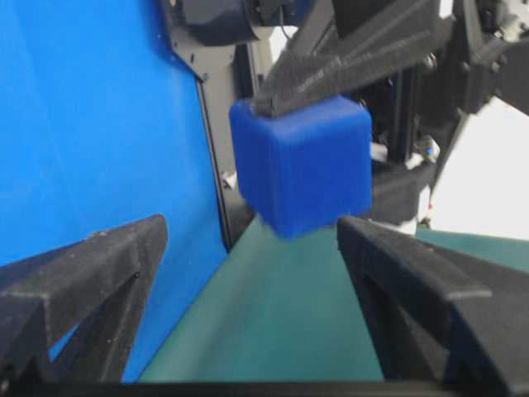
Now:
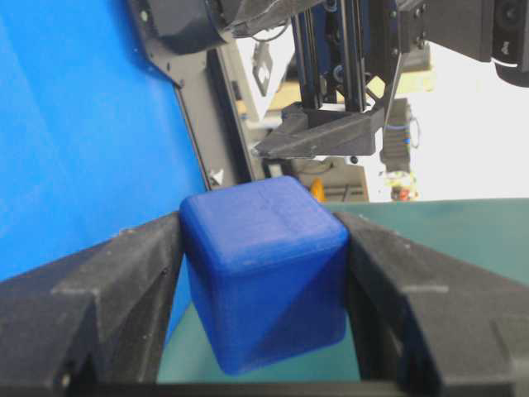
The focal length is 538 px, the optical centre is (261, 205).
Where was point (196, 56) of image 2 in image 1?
[224, 49]
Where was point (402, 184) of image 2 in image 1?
hidden
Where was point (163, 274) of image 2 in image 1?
on the gripper
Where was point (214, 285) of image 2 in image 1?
moved
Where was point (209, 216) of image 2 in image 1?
moved
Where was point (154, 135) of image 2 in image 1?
[167, 131]
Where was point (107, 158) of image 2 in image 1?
[110, 154]
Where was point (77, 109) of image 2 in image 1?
[83, 98]
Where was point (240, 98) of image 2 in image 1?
hidden
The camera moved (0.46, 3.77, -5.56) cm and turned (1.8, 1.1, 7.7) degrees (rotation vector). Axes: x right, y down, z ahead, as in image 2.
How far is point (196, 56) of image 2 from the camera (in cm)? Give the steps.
Match in image 1: (224, 49)
Lens distortion: small
Corrected for the turn = (224, 49) rotated by (-1.8, -1.1, -7.7) degrees = (195, 74)
Shift in y = 74 - 56 = 18 px
Pixels from centre = 74 - 205 = -131 px
Depth = (focal length · move down - pixels from centre · move ahead) / shift = (538 · 3.77 - (-131) · (-5.56)) / 18 = (2028.26 - 728.36) / 18 = 1299.9 / 18 = 72.2 cm
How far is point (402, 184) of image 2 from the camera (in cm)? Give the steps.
Match in image 1: hidden, so can't triangulate
Depth ≈ 274.9 cm
